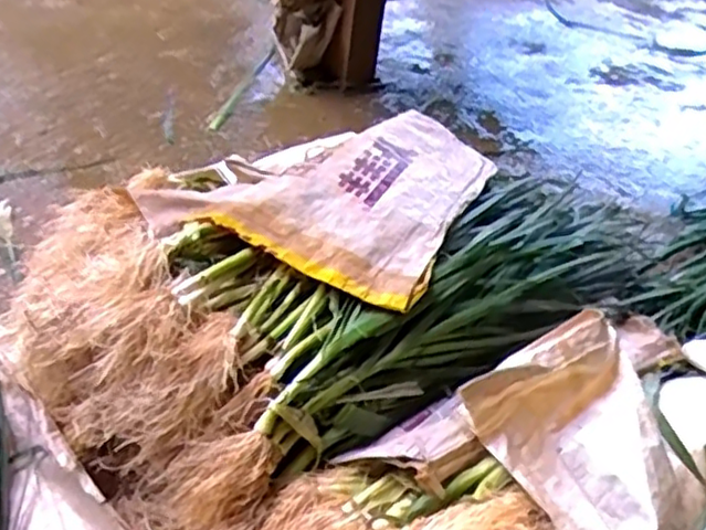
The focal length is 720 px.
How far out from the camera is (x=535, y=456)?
609mm

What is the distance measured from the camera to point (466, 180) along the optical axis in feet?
3.542

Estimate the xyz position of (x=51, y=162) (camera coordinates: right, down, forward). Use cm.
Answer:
(-56.4, -19.1, 134.8)

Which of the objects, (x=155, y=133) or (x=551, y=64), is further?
(x=551, y=64)

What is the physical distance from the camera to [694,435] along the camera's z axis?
2.256ft

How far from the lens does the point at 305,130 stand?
1.646m

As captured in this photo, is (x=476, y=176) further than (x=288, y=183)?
Yes

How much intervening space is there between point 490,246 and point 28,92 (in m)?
1.078

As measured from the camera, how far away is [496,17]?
2362 millimetres

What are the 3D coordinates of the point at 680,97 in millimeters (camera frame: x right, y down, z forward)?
(945, -483, 2083)

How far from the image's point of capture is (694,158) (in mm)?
1789

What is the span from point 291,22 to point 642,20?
1457mm

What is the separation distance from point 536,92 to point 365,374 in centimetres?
141.4

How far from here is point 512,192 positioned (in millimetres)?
1110

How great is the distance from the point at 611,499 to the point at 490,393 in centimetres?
12.9

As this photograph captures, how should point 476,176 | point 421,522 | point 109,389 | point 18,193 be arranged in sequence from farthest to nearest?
1. point 18,193
2. point 476,176
3. point 109,389
4. point 421,522

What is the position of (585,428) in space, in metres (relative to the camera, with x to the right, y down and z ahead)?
(0.196, 0.139, 0.600)

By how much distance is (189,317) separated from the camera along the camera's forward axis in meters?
0.743

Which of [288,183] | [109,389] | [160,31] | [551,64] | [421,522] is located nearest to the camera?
[421,522]

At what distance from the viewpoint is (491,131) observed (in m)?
1.755

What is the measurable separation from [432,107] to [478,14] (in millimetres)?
692

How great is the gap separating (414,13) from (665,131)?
2.837 feet
